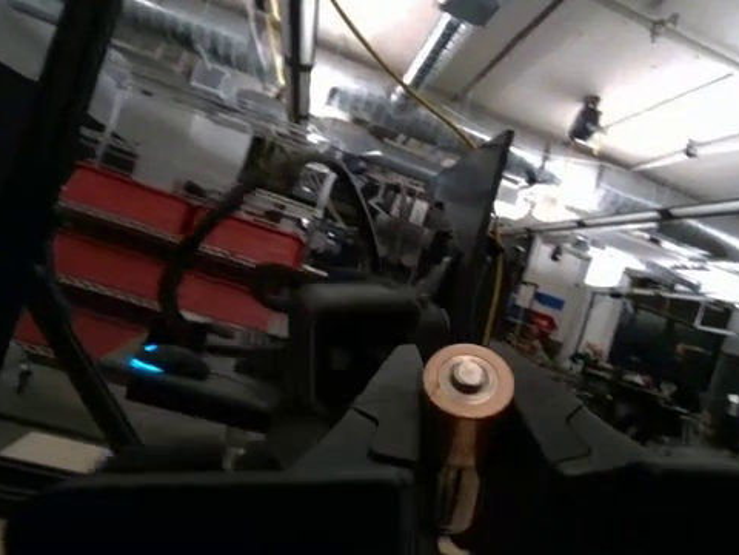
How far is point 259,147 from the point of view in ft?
15.340

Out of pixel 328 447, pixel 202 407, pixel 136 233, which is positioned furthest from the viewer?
pixel 136 233

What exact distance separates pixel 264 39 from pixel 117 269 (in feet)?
7.493

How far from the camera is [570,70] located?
11.554 feet

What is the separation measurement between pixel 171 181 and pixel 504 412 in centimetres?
487.6

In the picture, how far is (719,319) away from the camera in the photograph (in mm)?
4737

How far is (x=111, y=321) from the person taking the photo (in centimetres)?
235.5

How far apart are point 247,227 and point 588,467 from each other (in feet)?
8.038

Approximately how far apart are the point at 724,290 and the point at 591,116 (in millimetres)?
2417

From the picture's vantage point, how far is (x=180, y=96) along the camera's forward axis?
4.485 metres

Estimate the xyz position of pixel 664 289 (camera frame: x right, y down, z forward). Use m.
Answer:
(3.006, 0.118, 4.946)

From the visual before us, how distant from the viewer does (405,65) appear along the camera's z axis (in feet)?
12.504

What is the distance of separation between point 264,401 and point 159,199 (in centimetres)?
182.1

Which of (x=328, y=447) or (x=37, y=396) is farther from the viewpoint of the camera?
(x=37, y=396)

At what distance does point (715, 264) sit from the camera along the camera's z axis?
474.8 cm

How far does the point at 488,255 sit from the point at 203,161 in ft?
12.938

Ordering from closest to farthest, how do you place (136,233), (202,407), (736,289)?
(202,407) → (136,233) → (736,289)

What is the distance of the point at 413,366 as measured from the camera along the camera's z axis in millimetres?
92

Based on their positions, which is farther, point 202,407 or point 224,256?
point 224,256

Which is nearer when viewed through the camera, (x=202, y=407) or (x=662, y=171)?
(x=202, y=407)

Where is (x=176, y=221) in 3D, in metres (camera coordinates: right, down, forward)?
(-0.900, -0.262, 2.389)

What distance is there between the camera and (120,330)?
235.7cm

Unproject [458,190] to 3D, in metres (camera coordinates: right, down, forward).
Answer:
(0.197, -0.192, 1.106)
